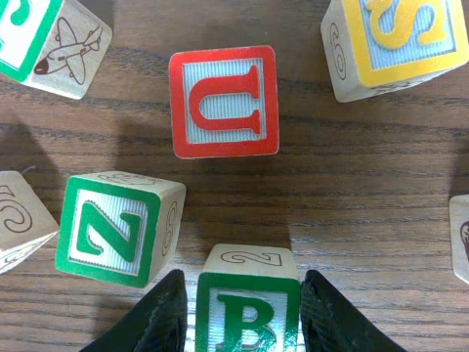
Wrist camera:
Operator: Horizontal alignment with the yellow-faced cube at 397,43 requires moving which way, left or right? Answer in a sentence.
Robot: For the yellow-faced cube at 397,43, it's right.
Operator: Is the red-lettered block at 223,78 within 4 cm of the gripper's line of approach? Answer yes or no.
Robot: No
Operator: how far ahead of the gripper tips is the red-lettered block at 223,78 along its axis
No need to be exact. Tell me briefly.
Robot: Estimated 2 cm.
Operator: Estimate how much forward motion is left before the fingertips draw level with the yellow-faced cube at 397,43. No need to be exact. Tell me briefly.
Robot: Close to 2 cm.
